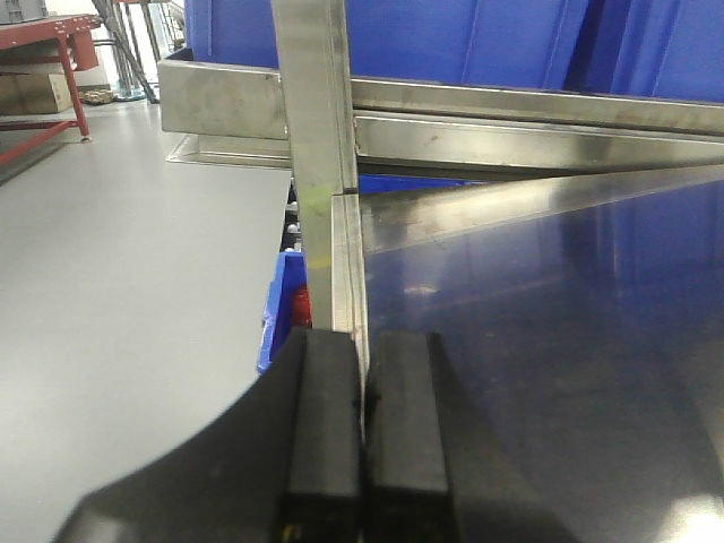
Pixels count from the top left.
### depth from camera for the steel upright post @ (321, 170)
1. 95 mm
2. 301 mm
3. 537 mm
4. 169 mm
3. 537 mm

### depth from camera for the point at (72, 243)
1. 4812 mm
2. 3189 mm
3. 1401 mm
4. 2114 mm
4. 2114 mm

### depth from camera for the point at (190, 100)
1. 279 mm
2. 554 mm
2. 554 mm

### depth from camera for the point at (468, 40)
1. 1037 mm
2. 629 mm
2. 629 mm

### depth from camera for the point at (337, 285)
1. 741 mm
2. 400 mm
2. 400 mm

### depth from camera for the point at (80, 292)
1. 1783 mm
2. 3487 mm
1. 1783 mm

